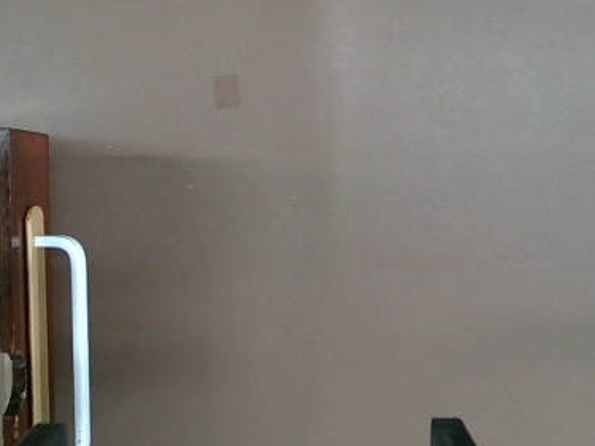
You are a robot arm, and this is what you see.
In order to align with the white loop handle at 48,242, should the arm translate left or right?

left

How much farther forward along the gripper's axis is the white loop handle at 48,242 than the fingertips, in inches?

9.9 in

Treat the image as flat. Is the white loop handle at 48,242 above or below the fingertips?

above

